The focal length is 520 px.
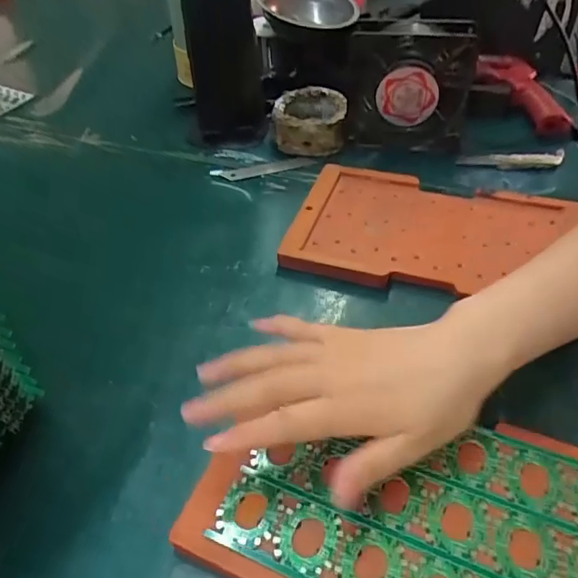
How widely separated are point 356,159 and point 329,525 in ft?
1.282

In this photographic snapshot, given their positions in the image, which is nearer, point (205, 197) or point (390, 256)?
point (390, 256)

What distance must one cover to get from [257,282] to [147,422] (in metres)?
0.140

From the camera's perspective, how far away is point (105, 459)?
32.9 centimetres

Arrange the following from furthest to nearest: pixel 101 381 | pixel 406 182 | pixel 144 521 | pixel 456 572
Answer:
1. pixel 406 182
2. pixel 101 381
3. pixel 144 521
4. pixel 456 572

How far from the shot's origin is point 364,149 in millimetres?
560

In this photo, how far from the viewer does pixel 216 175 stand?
535 millimetres

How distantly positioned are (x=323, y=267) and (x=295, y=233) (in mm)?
43

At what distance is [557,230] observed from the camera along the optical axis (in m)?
0.447

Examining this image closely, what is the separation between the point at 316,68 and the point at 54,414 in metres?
0.503

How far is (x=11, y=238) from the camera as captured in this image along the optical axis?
19.17 inches

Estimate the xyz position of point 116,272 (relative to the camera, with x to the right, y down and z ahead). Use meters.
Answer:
(-0.146, -0.014, 0.442)

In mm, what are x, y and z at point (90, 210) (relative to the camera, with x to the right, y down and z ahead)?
(-190, -75, 502)

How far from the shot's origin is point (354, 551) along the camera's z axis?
269 mm

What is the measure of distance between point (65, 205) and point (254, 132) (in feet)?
0.707

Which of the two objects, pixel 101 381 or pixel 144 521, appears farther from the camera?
pixel 101 381

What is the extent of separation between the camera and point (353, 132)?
1.809 ft

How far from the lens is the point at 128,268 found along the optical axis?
0.445 m

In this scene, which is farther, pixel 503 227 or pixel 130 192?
pixel 130 192

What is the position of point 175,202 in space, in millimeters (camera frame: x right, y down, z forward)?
(-111, -85, 512)

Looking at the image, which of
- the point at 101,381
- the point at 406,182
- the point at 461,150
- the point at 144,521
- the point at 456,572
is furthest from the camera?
the point at 461,150

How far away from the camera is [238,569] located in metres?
0.267

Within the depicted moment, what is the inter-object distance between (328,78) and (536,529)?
0.560 meters
